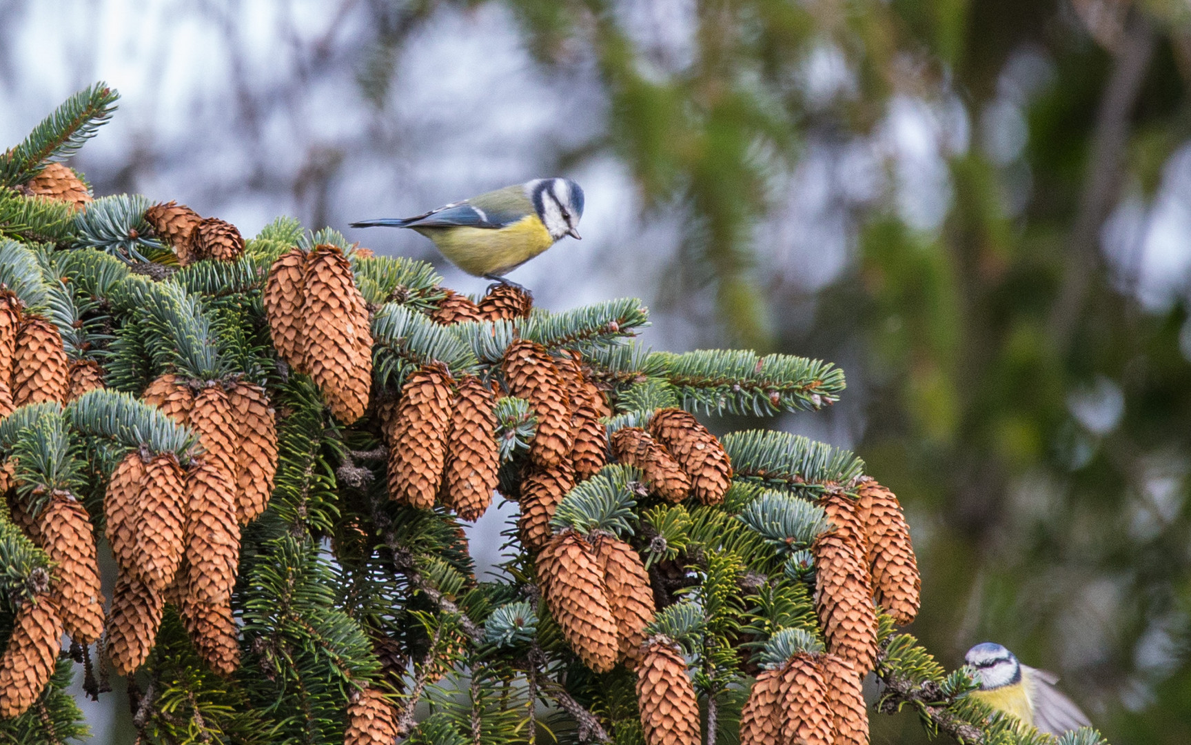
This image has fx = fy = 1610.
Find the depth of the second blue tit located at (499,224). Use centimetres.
The camera is 76.9 cm from the second blue tit located at (499,224).
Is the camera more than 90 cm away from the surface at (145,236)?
no
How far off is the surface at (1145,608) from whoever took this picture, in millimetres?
About 860 mm from the camera.
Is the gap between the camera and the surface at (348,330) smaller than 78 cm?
yes
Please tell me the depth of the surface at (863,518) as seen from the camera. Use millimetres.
It's roughly 496 mm from the lens.
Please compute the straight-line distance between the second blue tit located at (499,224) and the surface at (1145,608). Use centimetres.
That's roughly 40.2 cm.
